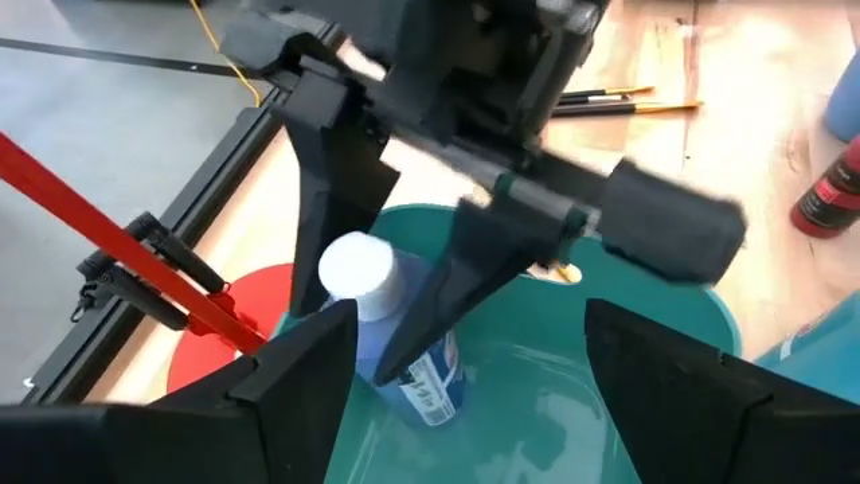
Q1. How far should the fingers shift up or down, in the wrist frame, to be in line with the teal bin at (539, 390)? No need to be exact.
A1. down 13 cm

Q2. Which way is the teal bin at (539, 390), left or right of the gripper jaws?
A2. right

Q3. How far in the gripper's pointing direction does the teal bin at (539, 390) lie beyond the fingertips? No need to be exact.
A3. 13 cm

